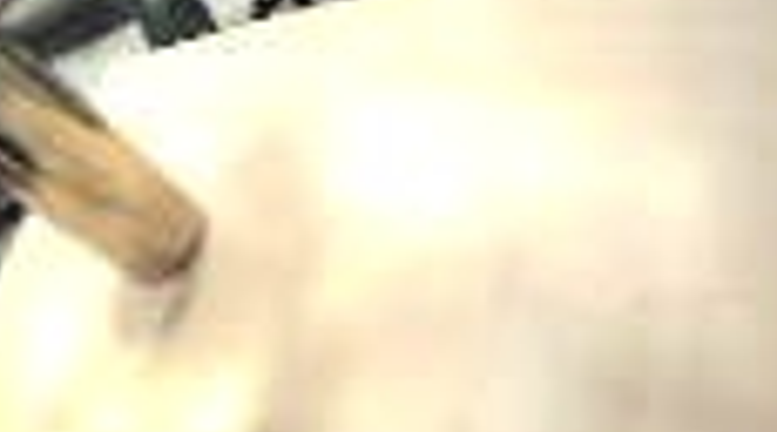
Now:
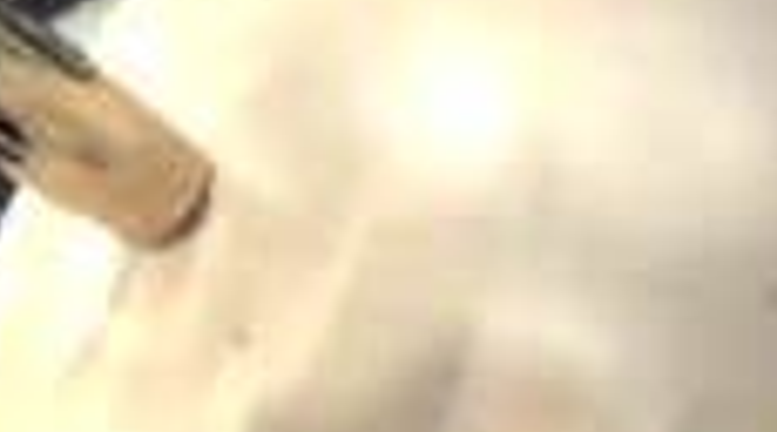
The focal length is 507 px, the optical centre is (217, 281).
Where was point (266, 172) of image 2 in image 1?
[255, 224]
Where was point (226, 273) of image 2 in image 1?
[215, 314]
